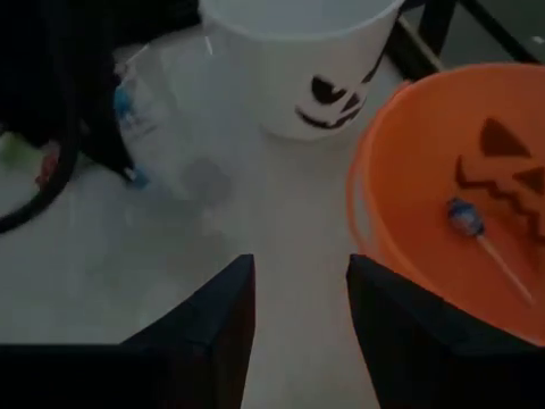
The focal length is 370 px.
Gripper's leading side when heading for the blue lollipop at (467,216), camera view: left or right?
(A) right
(B) left
(A)
Quick one, camera's view: which side of the blue lollipop at (467,216) is farther from the gripper, right or left?
(A) right
(B) left
(A)
